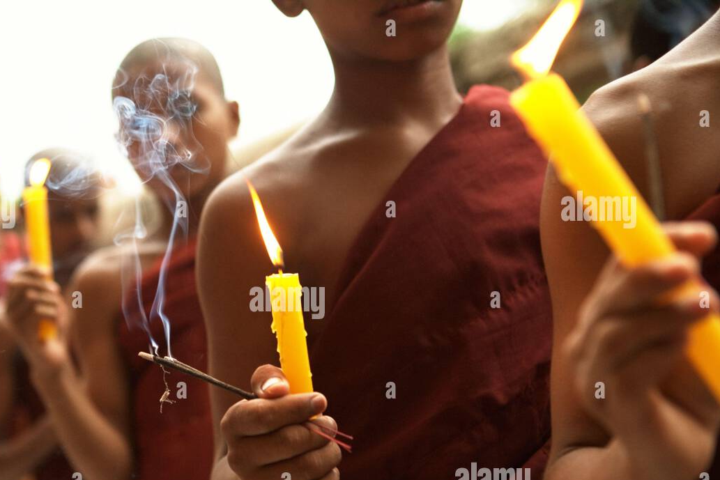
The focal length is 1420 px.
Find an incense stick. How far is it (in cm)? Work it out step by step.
Location: (242, 393)
Opposite edges: (139, 352), (351, 449)
Size in the image = √((351 − 139)² + (449 − 352)²) = 233 px
Actual size ≈ 16.2 cm
Distance = focal length × actual size ÷ size in the image = 1420 × 16.2 ÷ 233 = 98.7 cm
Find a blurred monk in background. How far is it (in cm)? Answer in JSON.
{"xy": [120, 329], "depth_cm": 136.3}
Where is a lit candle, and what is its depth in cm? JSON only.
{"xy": [290, 344], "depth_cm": 97.1}
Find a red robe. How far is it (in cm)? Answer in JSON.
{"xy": [443, 383], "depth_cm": 115.6}
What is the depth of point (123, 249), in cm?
136.4
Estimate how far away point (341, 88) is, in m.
1.221
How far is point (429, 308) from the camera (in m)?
1.159
